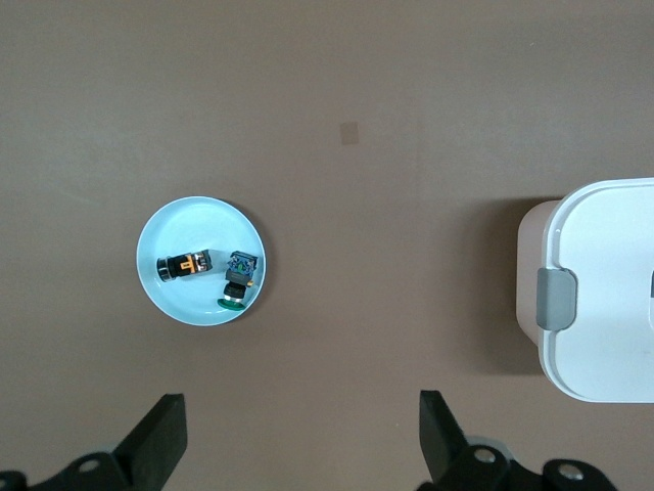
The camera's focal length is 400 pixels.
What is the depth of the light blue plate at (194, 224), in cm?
59.4
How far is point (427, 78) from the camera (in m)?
0.53
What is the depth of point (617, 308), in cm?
40.4
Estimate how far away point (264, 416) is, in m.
0.60
